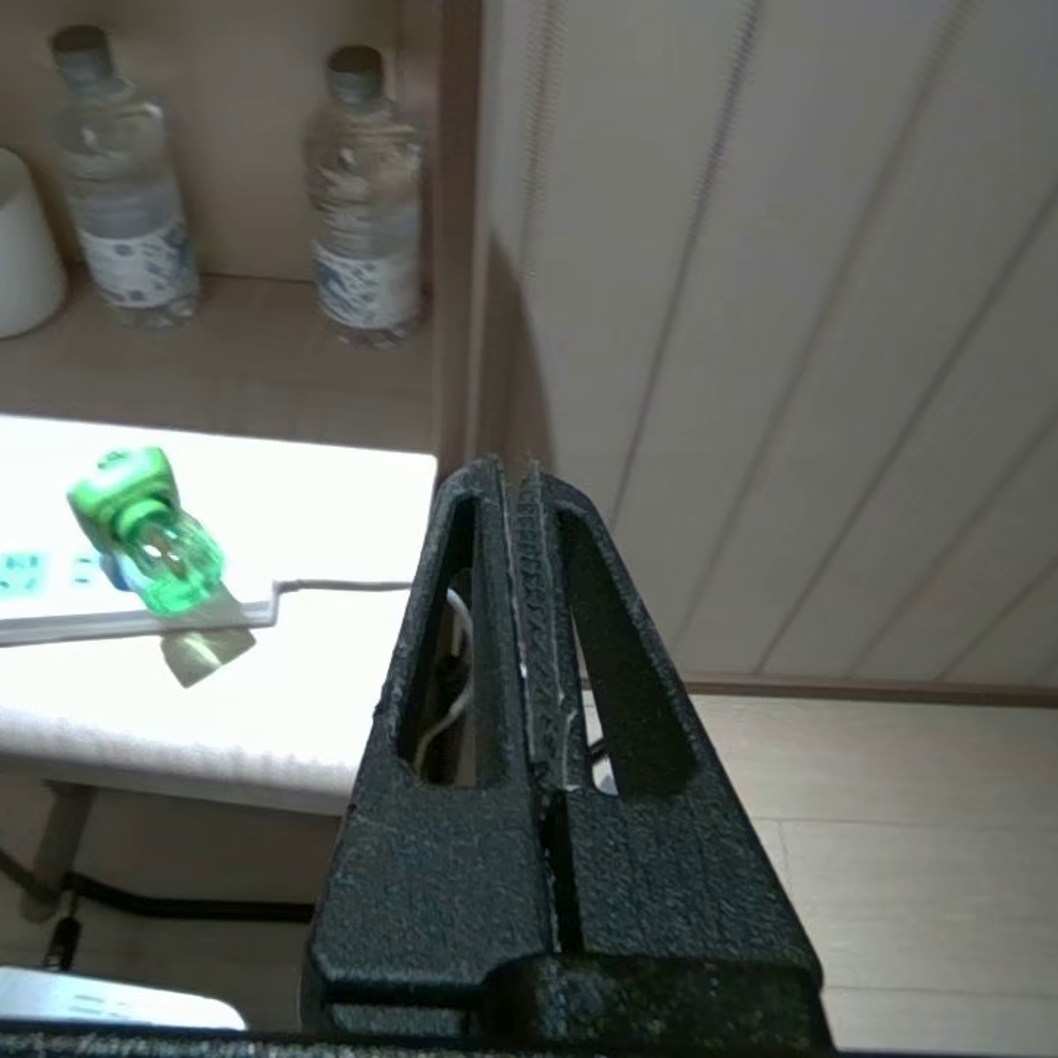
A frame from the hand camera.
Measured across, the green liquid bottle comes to 4.3 cm.
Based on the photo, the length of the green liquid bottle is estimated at 8.5 cm.
